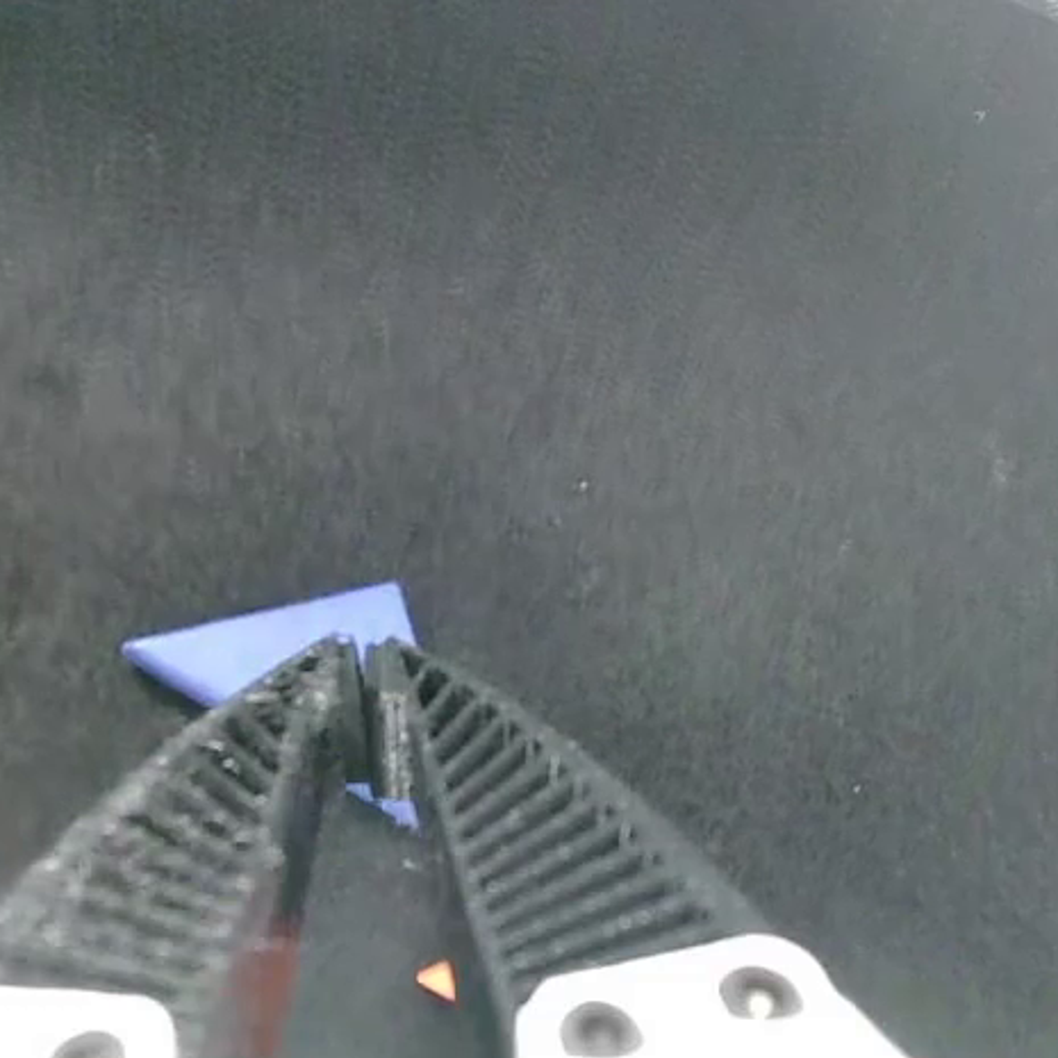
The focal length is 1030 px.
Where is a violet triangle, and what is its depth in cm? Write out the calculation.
Pixel: (255, 645)
Edges: (150, 677), (408, 619)
Size in pixels = sqrt((408 - 150)^2 + (677 - 619)^2) = 264 px
True size ≈ 4.4 cm
Depth = focal length * true size / size in pixels = 1030 * 4.4 / 264 = 17.2 cm
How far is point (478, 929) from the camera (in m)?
0.089
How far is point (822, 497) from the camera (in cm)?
22.0
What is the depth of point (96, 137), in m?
0.216
